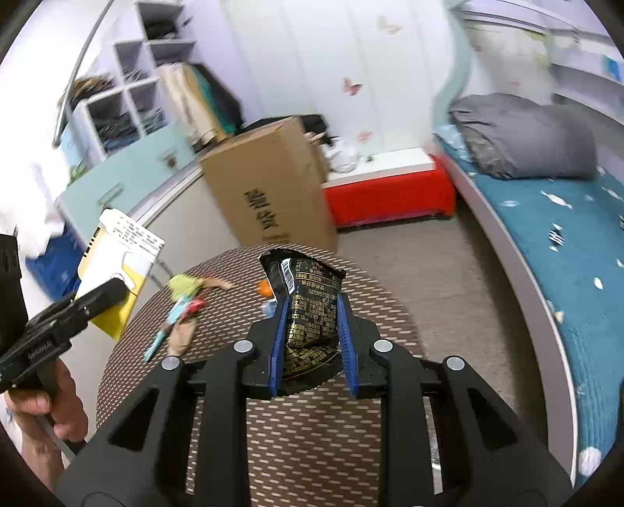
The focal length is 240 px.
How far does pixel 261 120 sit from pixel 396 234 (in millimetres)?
1120

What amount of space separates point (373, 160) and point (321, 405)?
147.3 cm

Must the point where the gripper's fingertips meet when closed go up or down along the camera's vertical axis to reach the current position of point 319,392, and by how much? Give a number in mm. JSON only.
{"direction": "down", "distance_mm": 124}

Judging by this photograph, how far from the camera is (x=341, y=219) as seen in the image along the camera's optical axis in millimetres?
1502

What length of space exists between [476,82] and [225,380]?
1832 millimetres

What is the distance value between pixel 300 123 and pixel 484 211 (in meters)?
0.981

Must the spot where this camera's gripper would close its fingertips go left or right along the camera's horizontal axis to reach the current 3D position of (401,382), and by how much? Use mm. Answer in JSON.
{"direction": "right", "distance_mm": 25}

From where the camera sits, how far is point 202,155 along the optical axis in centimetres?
118.9

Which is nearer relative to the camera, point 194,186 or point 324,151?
point 194,186

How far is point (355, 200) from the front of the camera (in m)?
1.399

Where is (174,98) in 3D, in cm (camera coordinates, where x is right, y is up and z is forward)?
(-71.1, 72.7, 92.0)

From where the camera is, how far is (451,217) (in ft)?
4.548

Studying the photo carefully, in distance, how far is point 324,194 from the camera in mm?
1350

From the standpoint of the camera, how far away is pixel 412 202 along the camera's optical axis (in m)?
1.349

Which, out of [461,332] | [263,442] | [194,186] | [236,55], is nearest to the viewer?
[263,442]

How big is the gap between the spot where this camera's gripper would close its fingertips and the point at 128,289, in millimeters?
136

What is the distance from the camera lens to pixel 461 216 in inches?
53.61

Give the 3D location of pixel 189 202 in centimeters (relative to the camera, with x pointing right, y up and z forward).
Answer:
(-55.3, 16.8, 96.7)

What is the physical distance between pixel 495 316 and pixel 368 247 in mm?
832

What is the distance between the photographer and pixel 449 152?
1203 millimetres

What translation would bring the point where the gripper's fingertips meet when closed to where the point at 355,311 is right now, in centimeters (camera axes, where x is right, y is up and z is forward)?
(5.1, -5.2, 15.9)

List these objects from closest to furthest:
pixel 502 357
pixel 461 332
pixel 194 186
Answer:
pixel 502 357 < pixel 461 332 < pixel 194 186

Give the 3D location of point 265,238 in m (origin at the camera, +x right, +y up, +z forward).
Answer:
(-0.249, 0.011, 1.234)

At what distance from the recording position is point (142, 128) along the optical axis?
798 millimetres

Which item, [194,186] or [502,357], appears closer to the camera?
[502,357]

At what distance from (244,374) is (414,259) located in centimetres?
130.7

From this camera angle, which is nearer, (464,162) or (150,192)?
(150,192)
